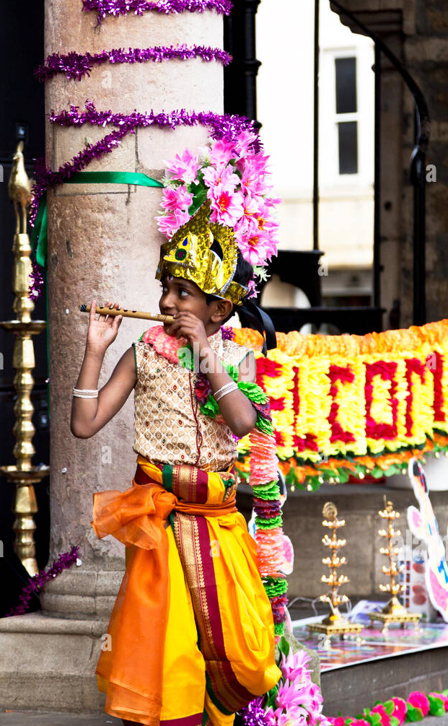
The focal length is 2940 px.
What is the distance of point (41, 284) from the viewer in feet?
33.9

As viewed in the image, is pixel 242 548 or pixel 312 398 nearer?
pixel 242 548

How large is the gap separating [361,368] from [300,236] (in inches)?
1143

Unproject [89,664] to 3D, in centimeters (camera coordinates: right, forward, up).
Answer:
(-43, 933, -96)

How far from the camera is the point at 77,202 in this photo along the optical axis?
9.60m

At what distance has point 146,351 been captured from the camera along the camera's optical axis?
837 cm

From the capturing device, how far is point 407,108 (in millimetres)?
18942

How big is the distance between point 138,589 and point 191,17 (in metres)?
2.37

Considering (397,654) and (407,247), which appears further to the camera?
(407,247)

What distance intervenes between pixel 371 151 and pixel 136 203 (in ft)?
105

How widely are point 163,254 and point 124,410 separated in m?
1.29

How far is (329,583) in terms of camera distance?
12.7m

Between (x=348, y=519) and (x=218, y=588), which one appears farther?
(x=348, y=519)

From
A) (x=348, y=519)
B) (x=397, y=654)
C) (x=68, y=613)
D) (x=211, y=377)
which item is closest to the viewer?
(x=211, y=377)

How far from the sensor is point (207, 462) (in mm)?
8314

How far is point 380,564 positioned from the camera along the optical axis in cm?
1431

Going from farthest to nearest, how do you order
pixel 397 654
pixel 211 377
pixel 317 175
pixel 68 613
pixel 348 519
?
pixel 317 175 → pixel 348 519 → pixel 397 654 → pixel 68 613 → pixel 211 377

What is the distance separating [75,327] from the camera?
9.65 meters

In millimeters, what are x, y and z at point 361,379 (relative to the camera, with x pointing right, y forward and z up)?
(622, 13340, -77)

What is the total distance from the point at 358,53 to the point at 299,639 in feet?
101

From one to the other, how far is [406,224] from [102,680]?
36.3ft

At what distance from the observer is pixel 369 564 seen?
14.3 meters

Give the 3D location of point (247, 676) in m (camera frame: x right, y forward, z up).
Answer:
(0.07, 8.26, -0.88)
